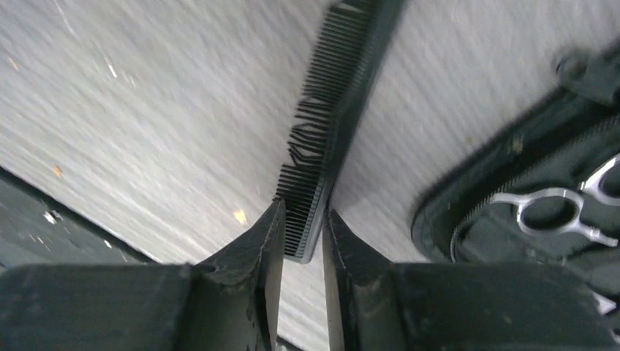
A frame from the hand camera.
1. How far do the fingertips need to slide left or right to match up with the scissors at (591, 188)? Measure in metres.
Right: 0.113 m.
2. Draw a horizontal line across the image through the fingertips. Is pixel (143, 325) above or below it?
Below.
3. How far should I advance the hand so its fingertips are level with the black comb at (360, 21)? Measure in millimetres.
23 mm.
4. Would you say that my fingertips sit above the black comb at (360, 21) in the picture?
No.
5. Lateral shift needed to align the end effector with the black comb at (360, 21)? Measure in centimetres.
Right: 1.9 cm.
